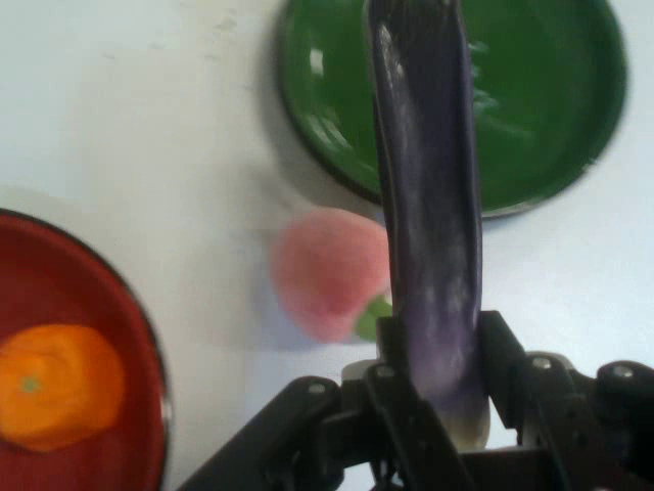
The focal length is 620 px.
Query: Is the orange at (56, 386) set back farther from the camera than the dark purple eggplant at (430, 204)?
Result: Yes
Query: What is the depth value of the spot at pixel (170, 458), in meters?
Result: About 0.307 meters from the camera.
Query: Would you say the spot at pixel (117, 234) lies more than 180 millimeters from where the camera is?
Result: Yes
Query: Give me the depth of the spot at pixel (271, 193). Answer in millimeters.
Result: 384 millimeters.
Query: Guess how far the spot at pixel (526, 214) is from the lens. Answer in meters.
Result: I'd estimate 0.395 meters.
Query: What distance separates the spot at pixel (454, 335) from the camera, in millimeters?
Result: About 173 millimeters.
